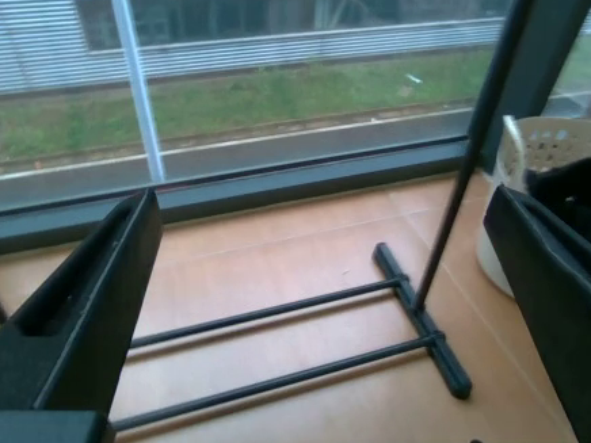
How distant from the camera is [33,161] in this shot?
0.982 metres

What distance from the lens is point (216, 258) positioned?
3.538 feet

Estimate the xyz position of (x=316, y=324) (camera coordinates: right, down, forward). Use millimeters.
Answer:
(46, 225, 966)

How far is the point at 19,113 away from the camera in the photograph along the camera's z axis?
90.4 cm

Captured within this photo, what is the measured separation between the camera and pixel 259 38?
98.2 centimetres

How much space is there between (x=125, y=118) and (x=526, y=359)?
3.361 feet

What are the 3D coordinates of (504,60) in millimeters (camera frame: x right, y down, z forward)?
(292, -225, 611)

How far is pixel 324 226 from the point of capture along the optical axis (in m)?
1.185

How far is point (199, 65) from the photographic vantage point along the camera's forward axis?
3.197ft

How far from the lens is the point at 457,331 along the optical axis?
0.976 metres

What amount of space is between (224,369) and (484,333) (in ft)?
1.872

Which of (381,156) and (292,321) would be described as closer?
(292,321)

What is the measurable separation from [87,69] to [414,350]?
2.936ft

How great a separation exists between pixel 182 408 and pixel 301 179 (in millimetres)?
663

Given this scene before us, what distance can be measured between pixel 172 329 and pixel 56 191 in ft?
1.483

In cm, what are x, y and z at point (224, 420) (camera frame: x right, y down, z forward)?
(-13.0, 36.5, 80.4)

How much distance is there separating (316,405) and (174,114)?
0.708 meters

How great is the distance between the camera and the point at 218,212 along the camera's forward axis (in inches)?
46.08

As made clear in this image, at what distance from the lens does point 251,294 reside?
39.68 inches
